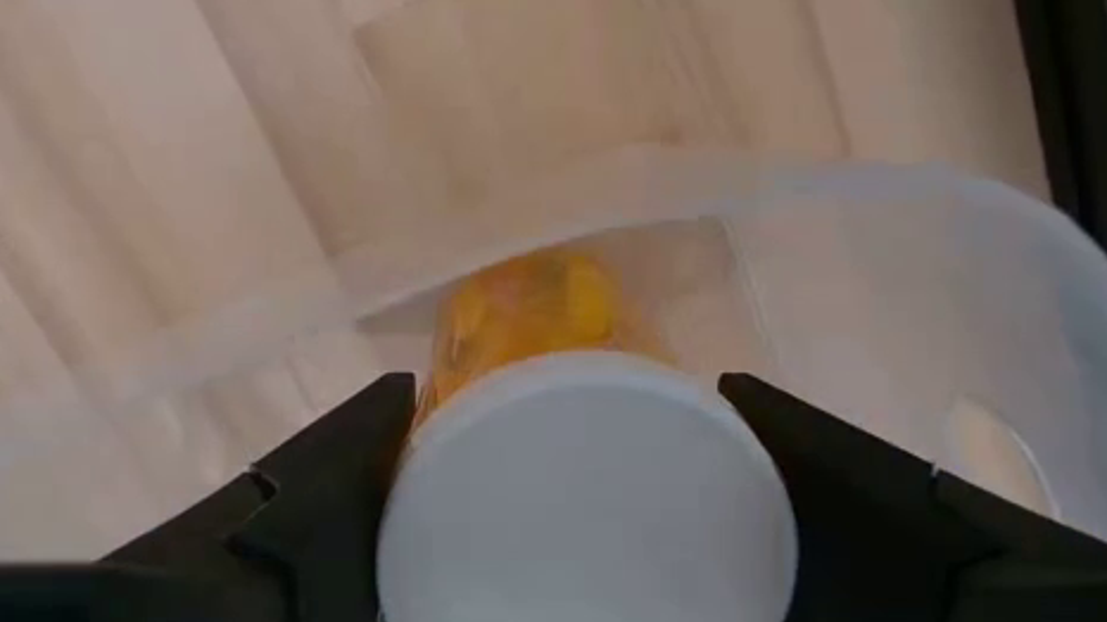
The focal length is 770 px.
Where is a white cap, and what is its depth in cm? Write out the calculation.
Location: (590, 547)
Edges: (383, 522), (792, 522)
Size in the image = 792 - 383 = 409 px
Physical size ≈ 4.3 cm
Distance from the camera = focal length * physical size / size in the image = 770 * 4.3 / 409 = 8.1 cm
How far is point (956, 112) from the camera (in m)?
0.147
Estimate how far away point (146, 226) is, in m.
0.149
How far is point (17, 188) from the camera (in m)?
0.146
